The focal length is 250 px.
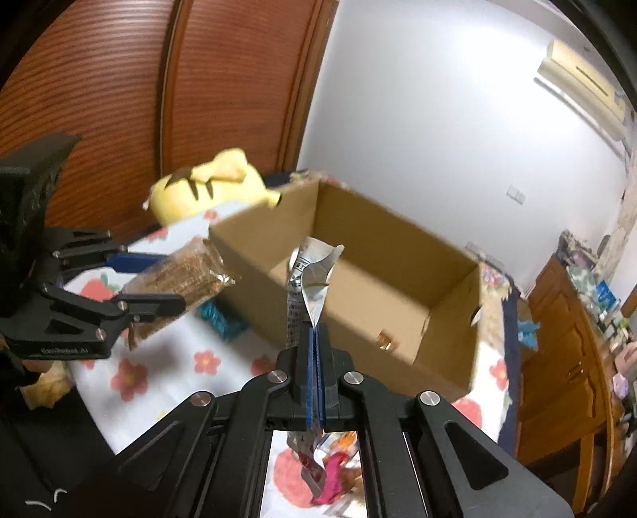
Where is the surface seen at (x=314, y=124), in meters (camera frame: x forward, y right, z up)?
(2.072, 0.029, 1.325)

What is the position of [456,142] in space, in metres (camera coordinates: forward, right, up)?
(1.482, 1.122, 0.935)

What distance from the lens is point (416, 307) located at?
1.275 feet

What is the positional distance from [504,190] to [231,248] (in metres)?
2.058

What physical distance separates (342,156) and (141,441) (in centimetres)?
232.5

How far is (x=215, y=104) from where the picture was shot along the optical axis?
0.752 m

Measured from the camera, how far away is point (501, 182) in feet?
4.602

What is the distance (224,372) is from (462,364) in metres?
0.258

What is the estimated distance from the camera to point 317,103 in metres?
1.939

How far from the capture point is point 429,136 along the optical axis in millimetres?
1583

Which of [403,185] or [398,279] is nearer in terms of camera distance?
[398,279]

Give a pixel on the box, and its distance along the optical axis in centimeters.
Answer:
[450,319], 29.9 centimeters

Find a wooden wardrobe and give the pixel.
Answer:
[120, 100]

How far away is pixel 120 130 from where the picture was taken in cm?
52.0

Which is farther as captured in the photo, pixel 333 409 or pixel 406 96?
pixel 406 96

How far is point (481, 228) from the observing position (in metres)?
1.667

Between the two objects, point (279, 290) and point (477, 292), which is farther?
point (477, 292)

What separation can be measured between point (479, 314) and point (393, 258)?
0.186 meters

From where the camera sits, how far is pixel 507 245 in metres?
1.574

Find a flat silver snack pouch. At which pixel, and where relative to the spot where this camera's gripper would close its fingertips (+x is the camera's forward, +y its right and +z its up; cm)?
[309, 287], offset (-0.3, -0.2, 2.4)
